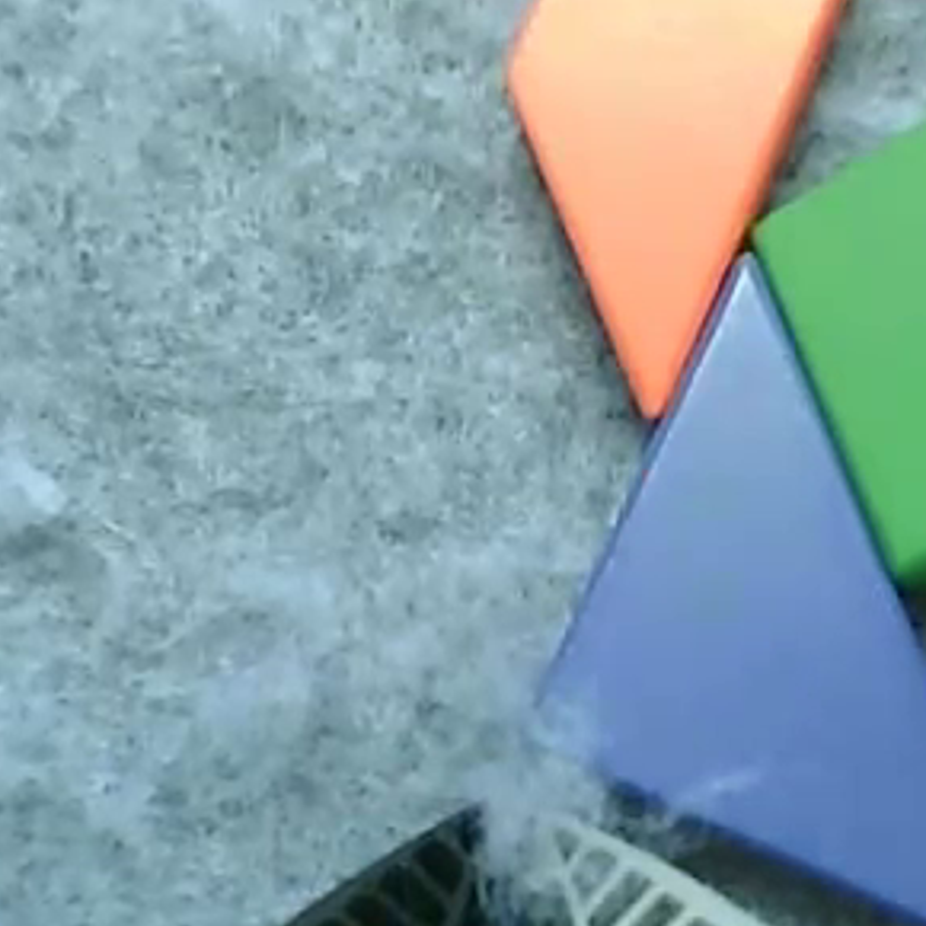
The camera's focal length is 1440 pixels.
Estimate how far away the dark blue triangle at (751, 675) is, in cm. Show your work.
Actual size ≈ 3.0 cm
Edges: (575, 752), (904, 610)
Size in pixels = sqrt((904 - 575)^2 + (752 - 610)^2) = 358 px
Distance from the camera = focal length * actual size / size in pixels = 1440 * 3.0 / 358 = 12.1 cm
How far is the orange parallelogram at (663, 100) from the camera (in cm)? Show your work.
Actual size ≈ 2.6 cm
Edges: (518, 37), (784, 153)
Size in pixels = sqrt((784 - 518)^2 + (153 - 37)^2) = 290 px
Distance from the camera = focal length * actual size / size in pixels = 1440 * 2.6 / 290 = 12.9 cm
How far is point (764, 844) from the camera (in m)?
0.119
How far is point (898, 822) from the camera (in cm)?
11.9
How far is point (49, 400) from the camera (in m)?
0.138
